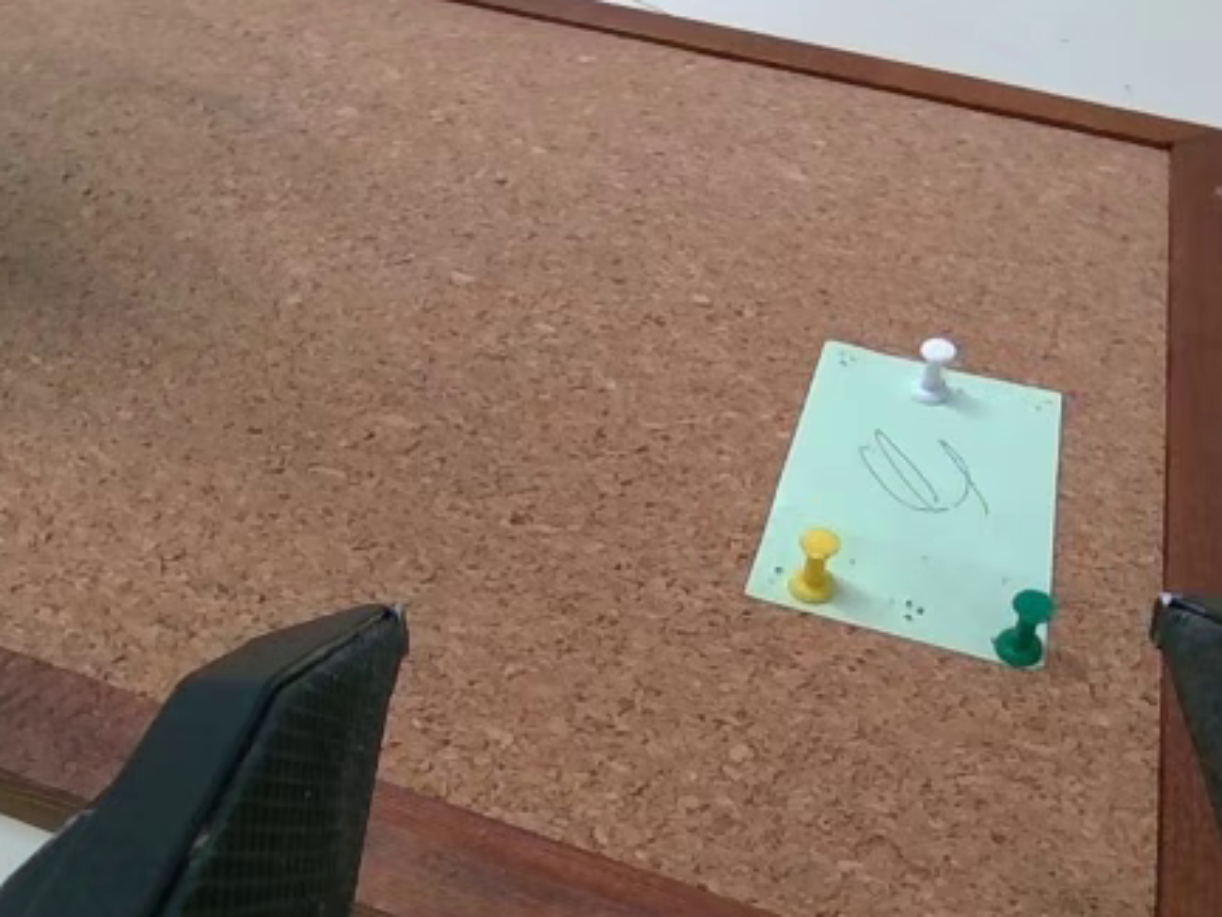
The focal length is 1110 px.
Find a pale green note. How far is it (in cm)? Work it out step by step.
Location: (932, 492)
Edge pixels: (785, 464), (1055, 535)
Size in the image = √((1055 - 785)² + (535 - 464)²) = 279 px
Real size ≈ 5.1 cm
Distance from the camera = focal length × real size / size in the image = 1110 × 5.1 / 279 = 20.3 cm
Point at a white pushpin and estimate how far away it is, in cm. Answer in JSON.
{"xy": [932, 351], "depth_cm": 21.7}
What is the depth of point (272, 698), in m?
0.078
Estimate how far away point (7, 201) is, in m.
0.250
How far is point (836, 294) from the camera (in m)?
0.248
